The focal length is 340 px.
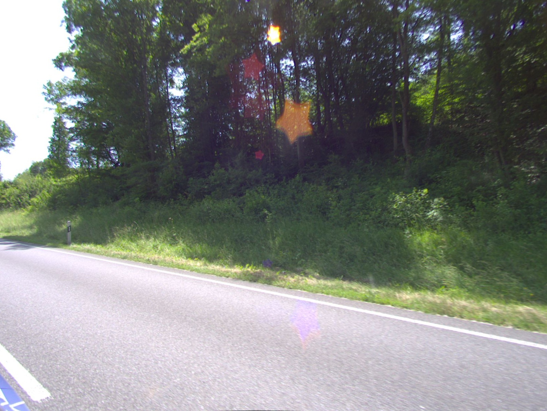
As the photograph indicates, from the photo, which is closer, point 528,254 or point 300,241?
point 528,254

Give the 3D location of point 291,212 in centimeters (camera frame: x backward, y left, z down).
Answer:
(-1501, -76, 29)

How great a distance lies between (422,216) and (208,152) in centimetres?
2564

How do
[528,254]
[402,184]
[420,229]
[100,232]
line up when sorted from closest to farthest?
1. [528,254]
2. [420,229]
3. [402,184]
4. [100,232]

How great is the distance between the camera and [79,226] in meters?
23.5

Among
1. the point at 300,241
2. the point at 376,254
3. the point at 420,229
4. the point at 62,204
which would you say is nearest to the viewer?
the point at 376,254

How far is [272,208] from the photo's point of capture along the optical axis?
49.2 feet

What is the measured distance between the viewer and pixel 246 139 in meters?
27.9

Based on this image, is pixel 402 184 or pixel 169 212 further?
pixel 169 212

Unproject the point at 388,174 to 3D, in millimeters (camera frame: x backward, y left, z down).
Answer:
(-19174, -6333, -1656)

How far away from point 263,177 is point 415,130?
13.1m

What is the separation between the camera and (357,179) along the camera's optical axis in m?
18.3

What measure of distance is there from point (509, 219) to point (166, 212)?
58.6ft

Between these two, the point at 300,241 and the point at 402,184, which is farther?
the point at 402,184

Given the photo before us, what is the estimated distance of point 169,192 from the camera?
23.9 m

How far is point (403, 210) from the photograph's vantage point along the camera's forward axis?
1099 centimetres

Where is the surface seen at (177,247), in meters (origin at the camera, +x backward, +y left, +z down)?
(-12.25, 3.50, 1.47)

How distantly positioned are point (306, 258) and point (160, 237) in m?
8.24

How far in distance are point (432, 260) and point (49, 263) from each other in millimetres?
10248

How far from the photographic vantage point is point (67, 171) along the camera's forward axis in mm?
34945

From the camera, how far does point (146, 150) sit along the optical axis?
29.6 m

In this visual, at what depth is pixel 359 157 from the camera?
24.0m

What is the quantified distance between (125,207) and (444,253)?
2298 centimetres
